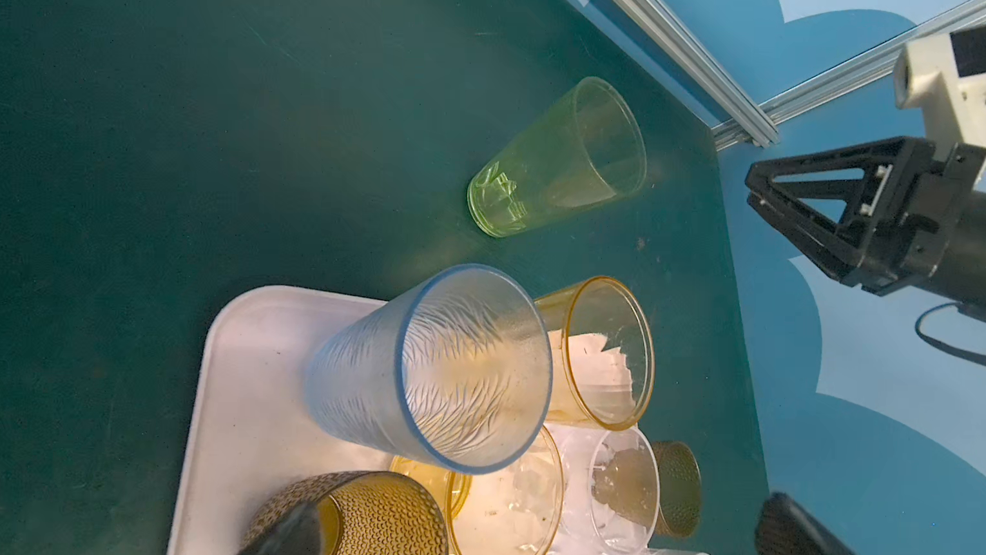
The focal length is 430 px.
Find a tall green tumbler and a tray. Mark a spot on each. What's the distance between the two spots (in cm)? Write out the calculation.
Tall green tumbler: pixel (571, 165), depth ≈ 29.0 cm
Tray: pixel (258, 444), depth ≈ 23.6 cm
Difference in the image plane ≈ 23.3 cm
Depth difference = 29.0 - 23.6 = 5.4 cm
Distance = sqrt(difference in the image plane^2 + depth difference^2) = sqrt(23.3^2 + 5.4^2) = 23.9 cm
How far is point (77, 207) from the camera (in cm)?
20.9
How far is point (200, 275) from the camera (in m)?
0.236
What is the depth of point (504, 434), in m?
0.205
